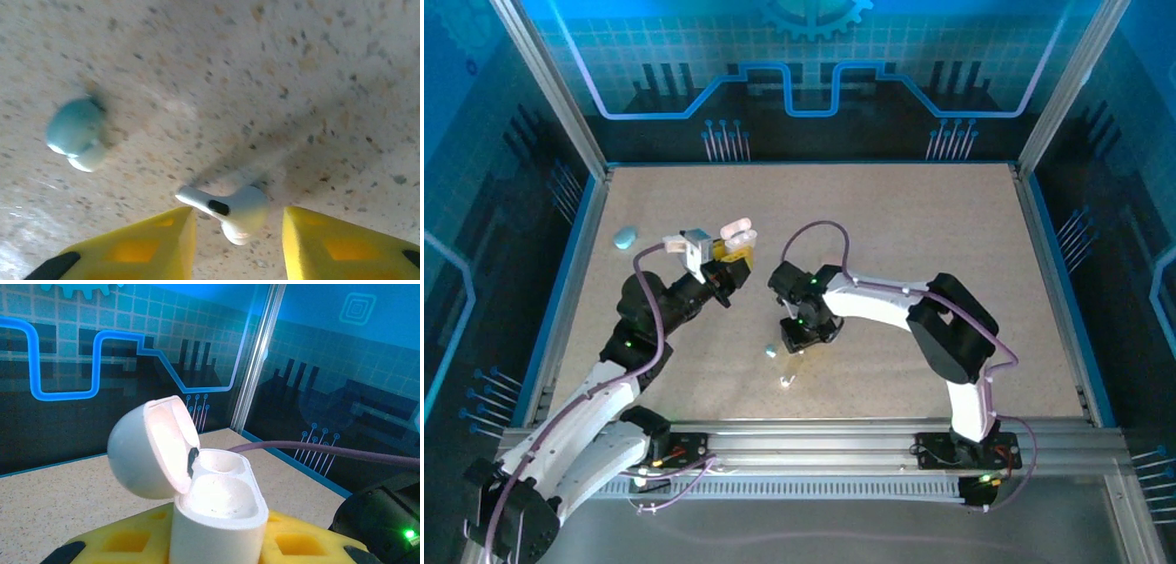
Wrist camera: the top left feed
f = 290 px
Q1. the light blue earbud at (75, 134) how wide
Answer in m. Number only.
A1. 0.021

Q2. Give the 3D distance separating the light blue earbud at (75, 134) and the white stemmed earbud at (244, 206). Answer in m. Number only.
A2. 0.062

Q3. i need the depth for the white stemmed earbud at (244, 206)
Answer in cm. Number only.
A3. 10.0

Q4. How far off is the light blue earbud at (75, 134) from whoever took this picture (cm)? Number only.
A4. 9.8

